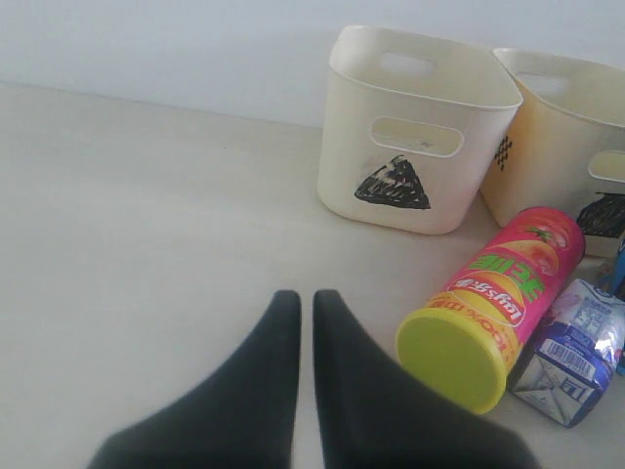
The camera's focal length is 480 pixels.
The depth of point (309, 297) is 11.0 cm.
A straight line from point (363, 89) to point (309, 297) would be 31.8 cm long.
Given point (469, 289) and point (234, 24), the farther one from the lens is point (234, 24).
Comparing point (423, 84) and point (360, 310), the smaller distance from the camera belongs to point (360, 310).
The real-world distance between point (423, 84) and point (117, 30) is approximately 39.6 cm.
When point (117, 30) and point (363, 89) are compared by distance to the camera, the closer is point (363, 89).
